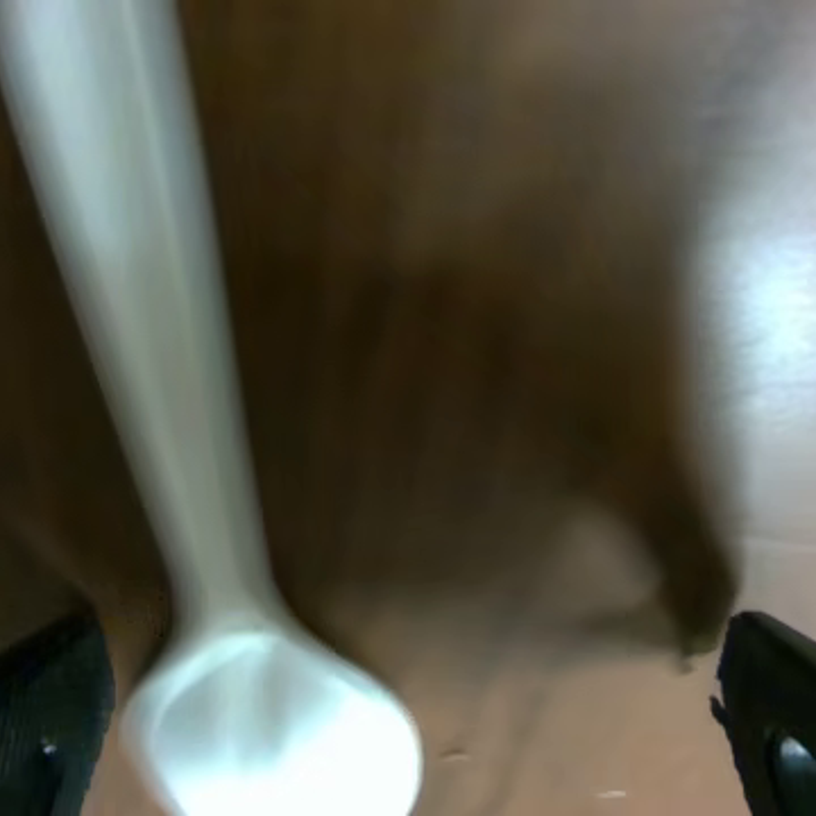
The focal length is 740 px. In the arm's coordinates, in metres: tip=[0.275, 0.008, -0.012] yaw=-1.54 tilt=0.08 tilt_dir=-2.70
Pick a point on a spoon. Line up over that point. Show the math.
Spoon: at (264, 733)
Where the gripper would land: (399, 644)
Error right in the image: about -0.018 m
Error up in the image: about -0.015 m
Image right, in the arm's axes = (cos(yaw), sin(yaw)) = (cos(-1.54), sin(-1.54)) = (0.031, -1.000)
Image up, in the arm's axes = (-sin(yaw), cos(yaw)) = (1.000, 0.031)
Move = error right * image right + error up * image up = -0.018 * (0.031, -1.000) + (-0.015) * (1.000, 0.031) = (-0.016, 0.018) m
Target = tip + move = (0.275, 0.008) + (-0.016, 0.018) = (0.259, 0.026) m
Distance to move = sqrt((-0.016)^2 + 0.018^2) = 0.024 m
Lined up before moving (within 0.02 m)? 0.024 >= 0.02, so no
